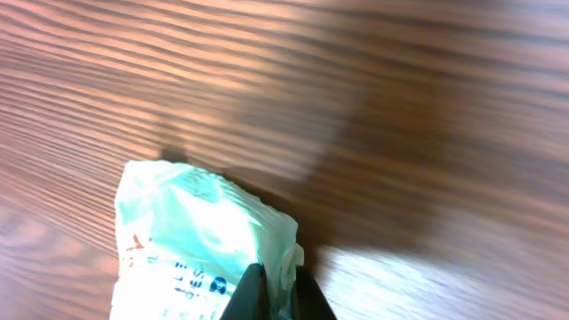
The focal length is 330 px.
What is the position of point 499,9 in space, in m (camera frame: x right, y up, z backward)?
(0.047, 0.033, -0.070)

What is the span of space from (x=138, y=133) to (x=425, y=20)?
102mm

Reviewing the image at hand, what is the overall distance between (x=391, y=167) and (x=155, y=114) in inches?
3.26

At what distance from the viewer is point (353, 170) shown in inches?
3.71

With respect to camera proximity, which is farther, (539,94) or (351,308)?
(351,308)

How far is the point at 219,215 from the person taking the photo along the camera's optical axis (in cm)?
10.0

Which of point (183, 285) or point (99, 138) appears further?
point (99, 138)

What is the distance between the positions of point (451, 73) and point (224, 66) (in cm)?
6.3

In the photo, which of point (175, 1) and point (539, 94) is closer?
point (539, 94)

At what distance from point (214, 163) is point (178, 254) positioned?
32mm

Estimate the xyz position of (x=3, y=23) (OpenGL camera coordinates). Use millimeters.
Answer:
(-114, 55, -133)

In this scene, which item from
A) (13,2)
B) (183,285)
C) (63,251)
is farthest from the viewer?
(63,251)

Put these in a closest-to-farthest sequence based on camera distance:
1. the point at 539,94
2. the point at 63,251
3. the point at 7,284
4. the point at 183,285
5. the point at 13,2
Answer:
the point at 539,94
the point at 183,285
the point at 13,2
the point at 63,251
the point at 7,284

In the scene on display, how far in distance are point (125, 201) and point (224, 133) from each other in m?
0.04

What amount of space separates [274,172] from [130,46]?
0.07m

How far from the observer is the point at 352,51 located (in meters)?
0.08

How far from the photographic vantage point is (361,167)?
93 mm

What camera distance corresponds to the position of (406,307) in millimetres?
102

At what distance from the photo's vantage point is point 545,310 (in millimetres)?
85

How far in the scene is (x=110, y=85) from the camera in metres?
0.12

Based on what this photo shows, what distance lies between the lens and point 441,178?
8.6 centimetres

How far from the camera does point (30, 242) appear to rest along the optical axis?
18.1 cm

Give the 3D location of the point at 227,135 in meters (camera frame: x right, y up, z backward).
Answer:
(-0.019, 0.008, -0.108)
